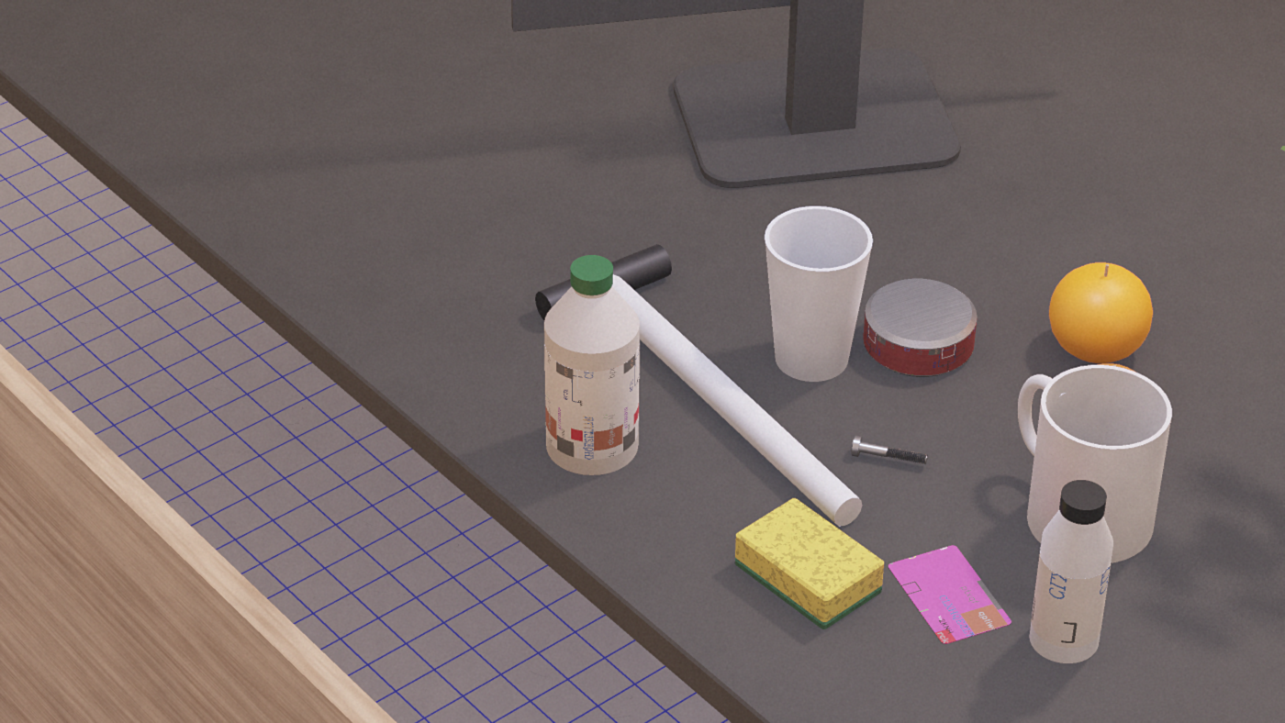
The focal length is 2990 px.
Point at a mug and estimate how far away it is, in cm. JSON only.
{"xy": [1098, 419], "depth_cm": 213.8}
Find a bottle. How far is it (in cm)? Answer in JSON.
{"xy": [1072, 576], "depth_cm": 198.1}
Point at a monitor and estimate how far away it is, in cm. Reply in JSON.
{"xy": [791, 97], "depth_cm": 247.7}
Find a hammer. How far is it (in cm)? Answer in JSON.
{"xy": [718, 385], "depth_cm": 221.8}
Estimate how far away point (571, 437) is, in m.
2.158
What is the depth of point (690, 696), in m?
2.860
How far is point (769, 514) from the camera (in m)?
2.101
